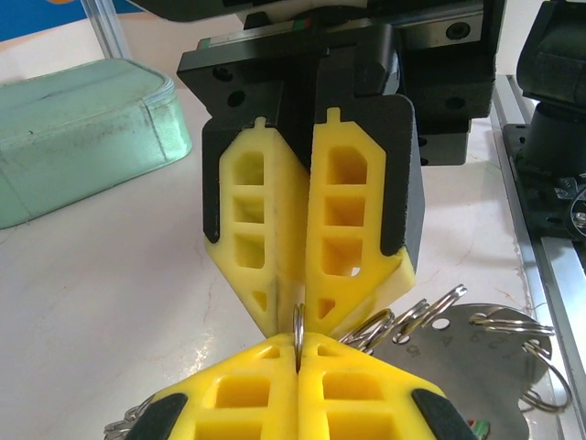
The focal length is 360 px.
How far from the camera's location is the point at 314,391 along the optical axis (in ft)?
0.208

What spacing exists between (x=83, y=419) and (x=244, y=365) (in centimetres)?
19.9

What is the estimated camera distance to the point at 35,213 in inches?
14.98

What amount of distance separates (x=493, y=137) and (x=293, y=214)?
0.405m

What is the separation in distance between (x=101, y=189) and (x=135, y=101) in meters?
0.108

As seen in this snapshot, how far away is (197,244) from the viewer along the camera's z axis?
0.326m

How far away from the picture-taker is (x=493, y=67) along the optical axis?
0.346 feet

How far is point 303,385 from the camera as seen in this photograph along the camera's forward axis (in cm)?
6.6

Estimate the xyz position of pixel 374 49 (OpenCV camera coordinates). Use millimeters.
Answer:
(21, -44, 94)

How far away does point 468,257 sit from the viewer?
28.2 centimetres

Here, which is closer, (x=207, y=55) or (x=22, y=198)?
(x=207, y=55)

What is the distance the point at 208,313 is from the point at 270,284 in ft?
0.586

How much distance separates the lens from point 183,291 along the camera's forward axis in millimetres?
283

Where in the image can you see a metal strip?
(499, 353)

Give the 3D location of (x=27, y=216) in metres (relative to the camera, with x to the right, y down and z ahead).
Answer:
(-0.283, -0.003, 0.378)

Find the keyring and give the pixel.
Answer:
[298, 321]

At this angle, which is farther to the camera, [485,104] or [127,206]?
[127,206]

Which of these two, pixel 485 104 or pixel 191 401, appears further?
pixel 485 104

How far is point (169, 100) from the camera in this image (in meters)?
0.423
